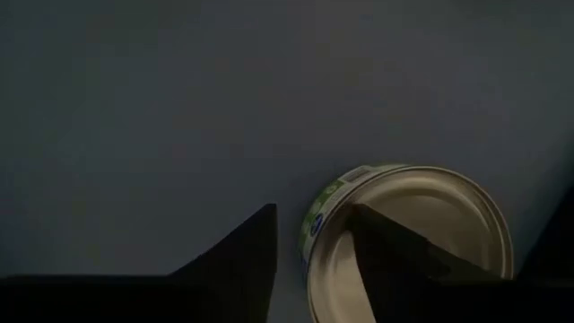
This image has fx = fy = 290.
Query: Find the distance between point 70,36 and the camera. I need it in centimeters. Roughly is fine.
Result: 12 centimeters.
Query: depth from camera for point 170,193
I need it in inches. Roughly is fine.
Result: 5 inches.
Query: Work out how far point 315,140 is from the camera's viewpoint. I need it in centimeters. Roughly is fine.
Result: 13 centimeters.
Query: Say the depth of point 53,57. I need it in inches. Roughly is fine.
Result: 5 inches.
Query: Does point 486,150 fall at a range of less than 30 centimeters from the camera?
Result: Yep.
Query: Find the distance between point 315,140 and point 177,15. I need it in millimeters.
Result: 78 millimeters.
